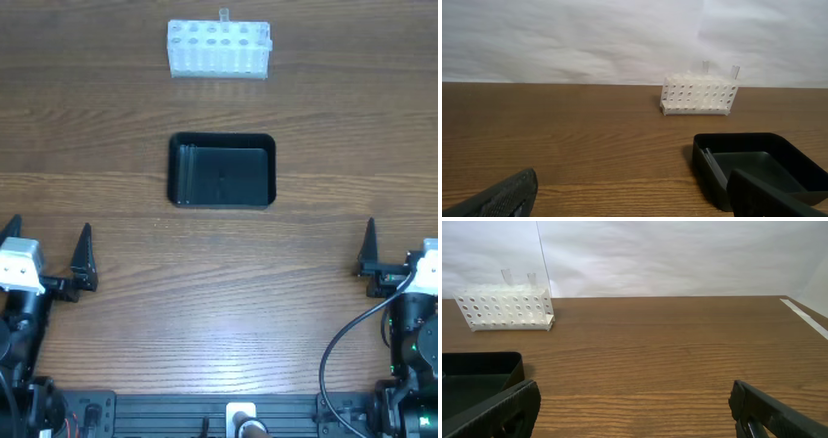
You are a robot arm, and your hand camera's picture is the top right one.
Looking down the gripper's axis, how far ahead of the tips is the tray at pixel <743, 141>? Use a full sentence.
To be level with the tray at pixel <743, 141>, the gripper must still advance 24.0 cm.
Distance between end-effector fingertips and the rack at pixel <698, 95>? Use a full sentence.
The rack at pixel <698, 95> is located 41.9 cm from the end effector's fingertips.
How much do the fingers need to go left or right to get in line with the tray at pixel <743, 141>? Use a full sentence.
The left/right displacement of the tray at pixel <743, 141> relative to the tool tip is 20.9 cm right.
